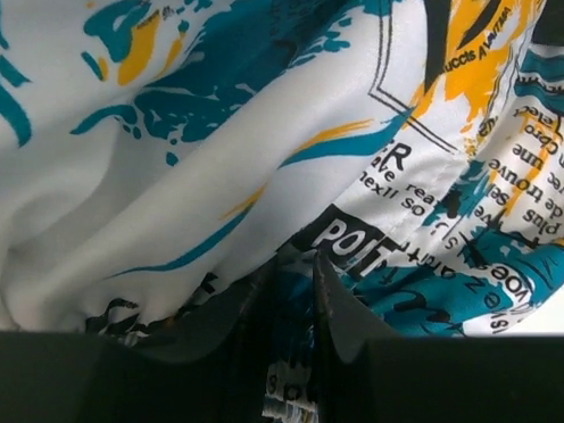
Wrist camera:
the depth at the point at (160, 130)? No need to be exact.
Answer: 11 centimetres
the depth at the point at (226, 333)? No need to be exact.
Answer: 8 centimetres
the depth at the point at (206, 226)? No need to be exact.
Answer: 10 centimetres
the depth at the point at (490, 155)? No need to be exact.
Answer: 16 centimetres
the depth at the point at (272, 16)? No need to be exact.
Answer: 11 centimetres
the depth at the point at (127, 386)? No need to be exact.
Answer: 4 centimetres
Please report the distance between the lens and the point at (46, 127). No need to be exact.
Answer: 9 centimetres
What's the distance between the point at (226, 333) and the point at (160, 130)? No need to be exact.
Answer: 5 centimetres
